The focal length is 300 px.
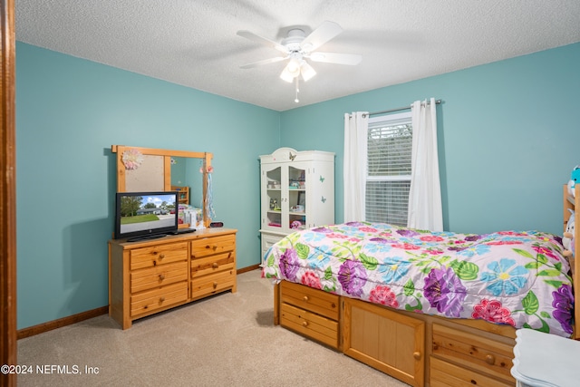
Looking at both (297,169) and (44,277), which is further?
(297,169)

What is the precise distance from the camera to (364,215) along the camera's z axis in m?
3.97

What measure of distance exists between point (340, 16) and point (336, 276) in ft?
6.41

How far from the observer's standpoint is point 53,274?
9.14 feet

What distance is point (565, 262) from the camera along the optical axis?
1.65 metres

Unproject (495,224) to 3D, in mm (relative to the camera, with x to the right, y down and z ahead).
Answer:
(2112, 317, 3057)

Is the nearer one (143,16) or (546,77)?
(143,16)

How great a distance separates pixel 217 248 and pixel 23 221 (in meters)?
1.76

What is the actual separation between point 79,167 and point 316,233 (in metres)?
2.40

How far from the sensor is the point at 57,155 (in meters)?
2.79

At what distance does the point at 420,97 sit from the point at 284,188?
2.13m

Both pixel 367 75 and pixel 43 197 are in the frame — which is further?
pixel 367 75

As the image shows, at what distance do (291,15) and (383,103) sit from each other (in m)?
2.06

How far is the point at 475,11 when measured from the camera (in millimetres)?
2111

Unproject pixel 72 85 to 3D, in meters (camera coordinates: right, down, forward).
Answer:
(-2.10, -1.04, 2.87)

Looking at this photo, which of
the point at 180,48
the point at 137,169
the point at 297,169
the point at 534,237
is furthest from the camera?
the point at 297,169

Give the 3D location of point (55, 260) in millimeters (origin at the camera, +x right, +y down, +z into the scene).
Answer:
(-2202, 630, 2793)

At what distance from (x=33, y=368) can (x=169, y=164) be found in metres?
2.15

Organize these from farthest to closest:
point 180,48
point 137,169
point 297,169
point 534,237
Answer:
point 297,169 > point 137,169 > point 180,48 > point 534,237

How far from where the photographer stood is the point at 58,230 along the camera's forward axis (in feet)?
9.20

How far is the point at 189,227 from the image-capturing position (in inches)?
144

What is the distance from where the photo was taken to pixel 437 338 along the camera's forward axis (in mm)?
1880

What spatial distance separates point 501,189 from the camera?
300 centimetres
